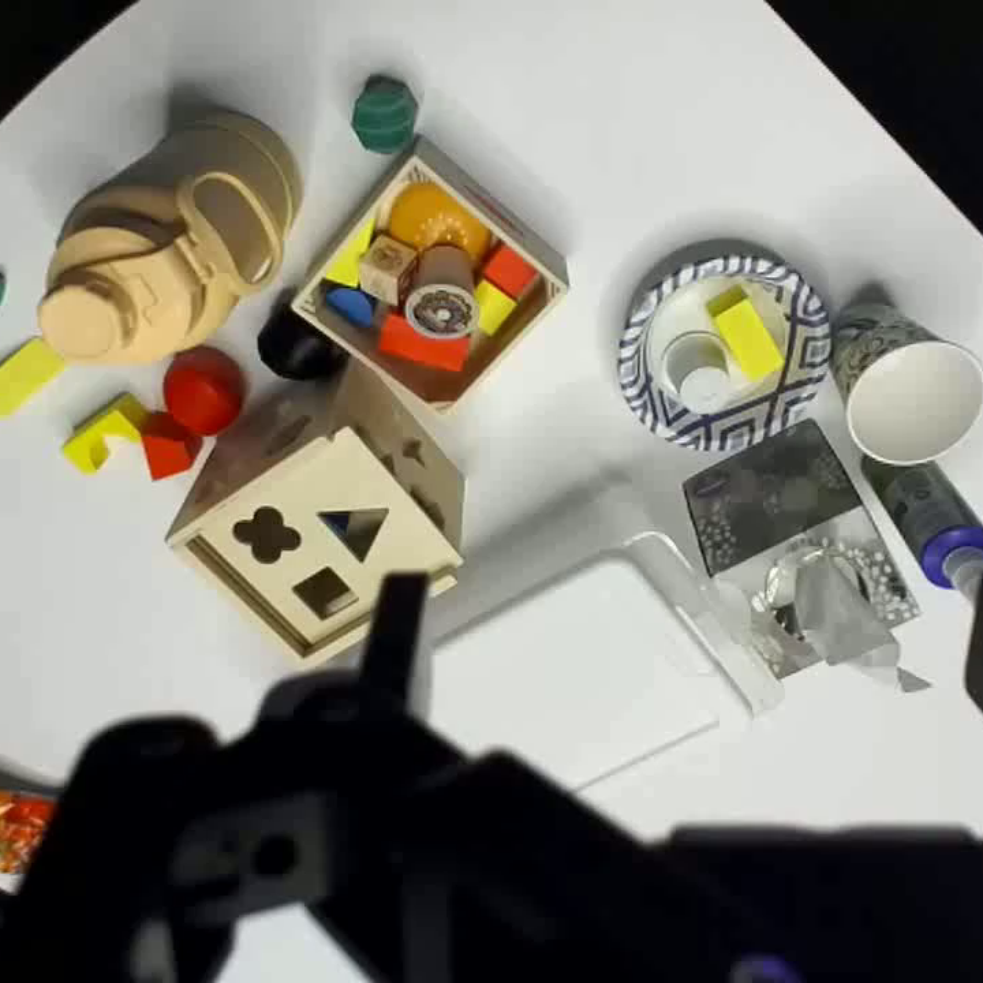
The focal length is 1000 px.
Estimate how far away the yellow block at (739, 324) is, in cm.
72.5
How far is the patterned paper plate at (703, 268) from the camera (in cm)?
72.9
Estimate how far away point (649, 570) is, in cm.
72.2
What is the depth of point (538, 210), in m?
0.697
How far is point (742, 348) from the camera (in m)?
0.721
